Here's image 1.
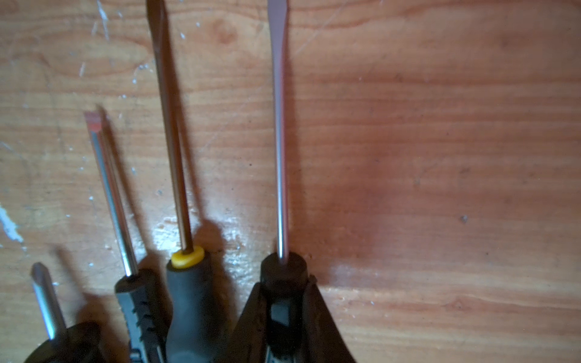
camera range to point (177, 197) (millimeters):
86
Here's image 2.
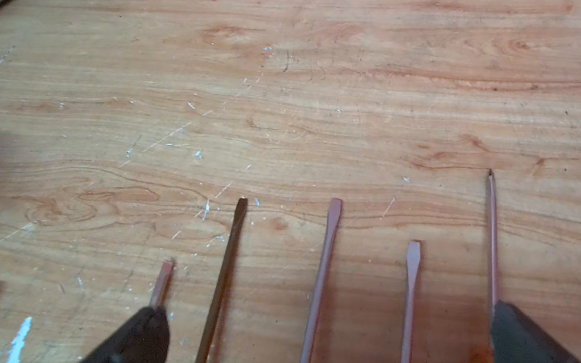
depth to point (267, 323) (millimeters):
176
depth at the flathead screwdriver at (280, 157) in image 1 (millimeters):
85
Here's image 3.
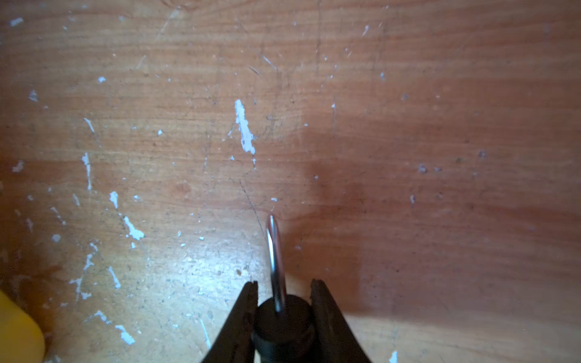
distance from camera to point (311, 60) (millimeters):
102
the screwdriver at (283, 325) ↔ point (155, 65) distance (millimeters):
134
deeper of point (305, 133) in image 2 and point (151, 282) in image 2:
point (305, 133) in image 2
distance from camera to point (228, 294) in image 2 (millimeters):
186
